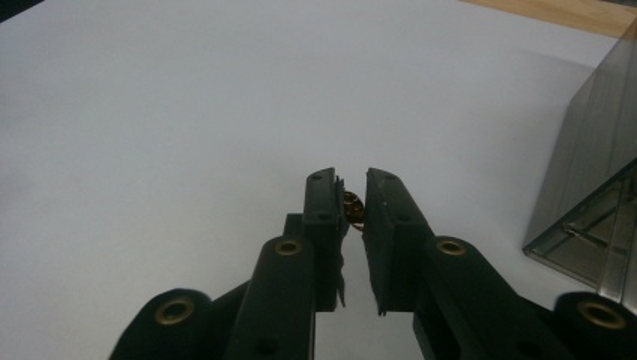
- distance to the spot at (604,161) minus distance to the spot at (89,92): -148 mm
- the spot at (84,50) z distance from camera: 315 mm
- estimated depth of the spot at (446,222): 193 mm
